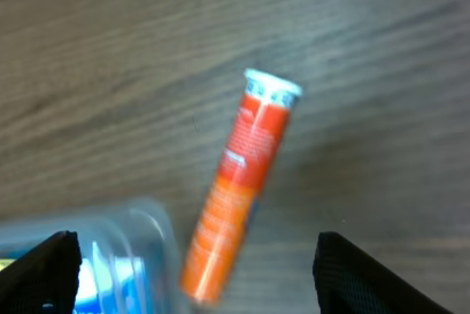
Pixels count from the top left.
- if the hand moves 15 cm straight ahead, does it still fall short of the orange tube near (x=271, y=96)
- no
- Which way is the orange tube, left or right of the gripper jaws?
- To reach the orange tube, the hand has to go right.
